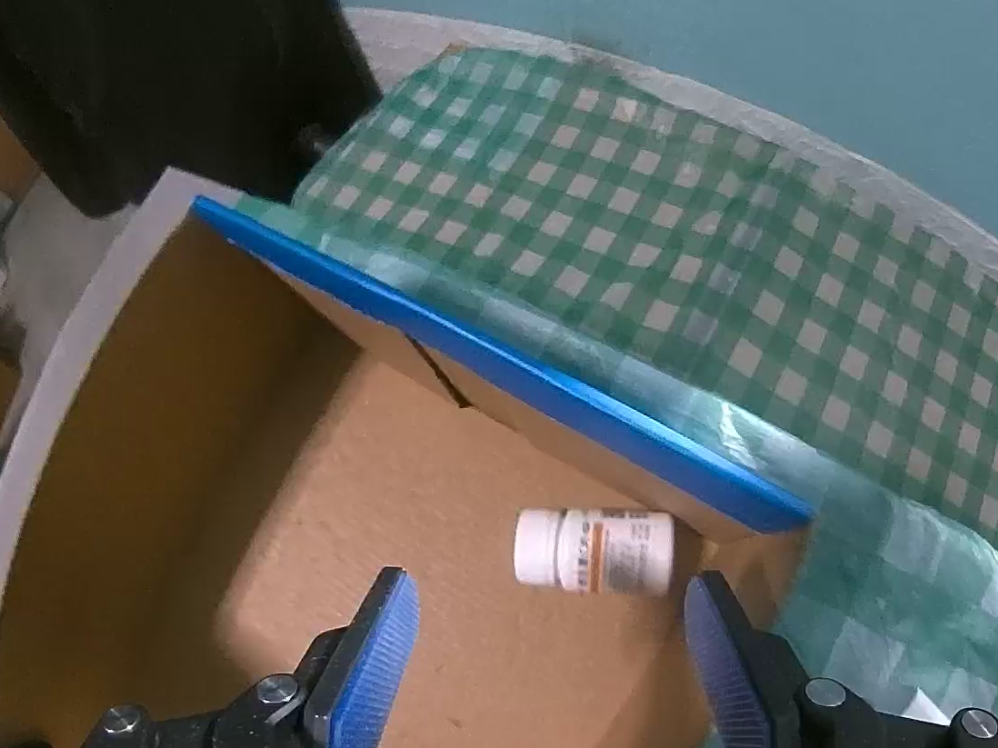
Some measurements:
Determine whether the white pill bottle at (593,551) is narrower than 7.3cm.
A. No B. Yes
B
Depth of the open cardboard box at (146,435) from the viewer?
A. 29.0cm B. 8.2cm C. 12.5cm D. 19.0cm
D
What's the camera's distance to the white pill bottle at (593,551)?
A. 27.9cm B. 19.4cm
B
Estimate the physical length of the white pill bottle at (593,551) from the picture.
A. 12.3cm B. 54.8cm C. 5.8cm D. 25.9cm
C
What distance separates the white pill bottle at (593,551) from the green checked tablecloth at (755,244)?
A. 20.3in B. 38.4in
A
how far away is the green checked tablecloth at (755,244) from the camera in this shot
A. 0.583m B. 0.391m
A
